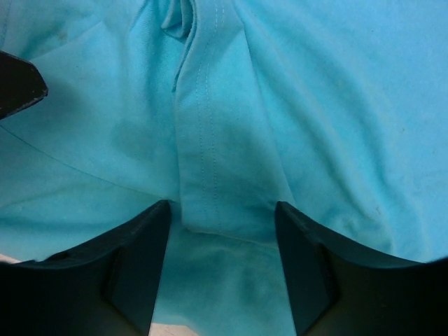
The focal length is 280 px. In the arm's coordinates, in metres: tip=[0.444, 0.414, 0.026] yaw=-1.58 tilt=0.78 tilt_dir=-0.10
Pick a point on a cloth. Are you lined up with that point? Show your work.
Cloth: pixel (226, 108)
Going straight down, the gripper lands at: (216, 200)
Offset right in the picture ≈ 0.005 m
Offset up in the picture ≈ 0.049 m
Picture right, in the arm's axes = (cos(yaw), sin(yaw)) = (cos(-1.58), sin(-1.58)) = (-0.009, -1.000)
Picture up, in the arm's axes = (-sin(yaw), cos(yaw)) = (1.000, -0.009)
Move = offset right × picture right + offset up × picture up = 0.005 × (-0.009, -1.000) + 0.049 × (1.000, -0.009) = (0.049, -0.005) m
Goal = tip + move = (0.444, 0.414) + (0.049, -0.005) = (0.493, 0.409) m
Length of the move = √(0.049² + (-0.005)²) = 0.049 m
Lined up (within 0.02 m)? 0.049 ≥ 0.02, so no
